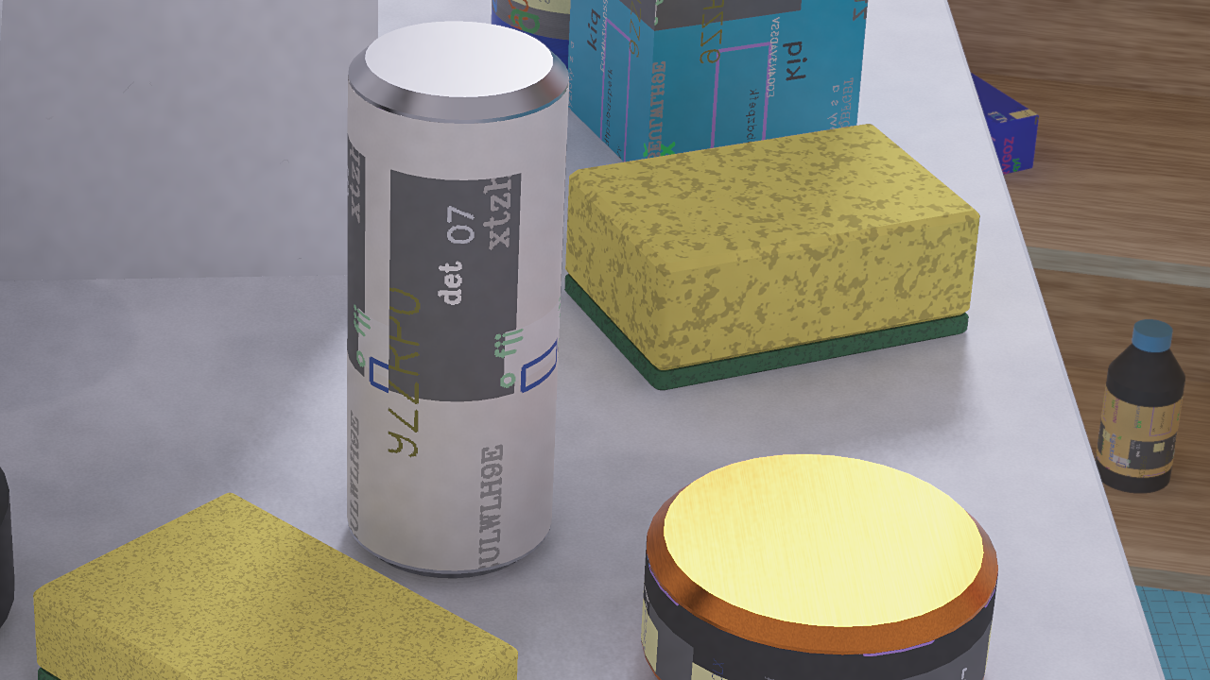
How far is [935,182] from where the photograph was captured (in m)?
0.904

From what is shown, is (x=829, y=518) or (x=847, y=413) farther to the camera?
(x=847, y=413)

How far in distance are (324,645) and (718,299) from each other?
0.667 feet

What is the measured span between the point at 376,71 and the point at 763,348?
7.53 inches

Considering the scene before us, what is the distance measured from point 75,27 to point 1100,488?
31.6 cm

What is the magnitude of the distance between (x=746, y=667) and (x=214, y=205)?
0.270m

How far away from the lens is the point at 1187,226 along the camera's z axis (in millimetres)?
2268

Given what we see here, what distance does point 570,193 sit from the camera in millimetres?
902

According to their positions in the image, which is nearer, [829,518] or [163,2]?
[829,518]

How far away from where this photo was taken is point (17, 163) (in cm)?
89.4

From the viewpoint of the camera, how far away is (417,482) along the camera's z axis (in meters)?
0.765

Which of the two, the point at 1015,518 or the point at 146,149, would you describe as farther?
the point at 146,149

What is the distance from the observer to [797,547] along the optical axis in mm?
737

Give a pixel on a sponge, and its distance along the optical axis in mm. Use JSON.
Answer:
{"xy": [769, 254], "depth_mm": 863}

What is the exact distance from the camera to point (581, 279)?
90.5 centimetres

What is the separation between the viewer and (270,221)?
0.913 meters

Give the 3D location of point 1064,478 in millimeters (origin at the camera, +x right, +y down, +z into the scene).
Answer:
(125, 38, 838)

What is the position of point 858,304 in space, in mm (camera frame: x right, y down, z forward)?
(73, -10, 885)
